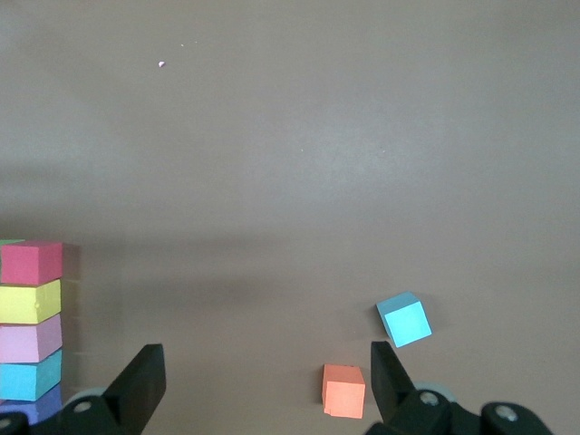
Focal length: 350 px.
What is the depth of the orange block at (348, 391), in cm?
57.8
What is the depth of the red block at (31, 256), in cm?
55.2
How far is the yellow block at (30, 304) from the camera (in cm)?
56.8
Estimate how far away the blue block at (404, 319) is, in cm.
56.1
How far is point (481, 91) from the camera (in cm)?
57.9
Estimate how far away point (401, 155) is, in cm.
58.8
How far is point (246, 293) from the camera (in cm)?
60.6
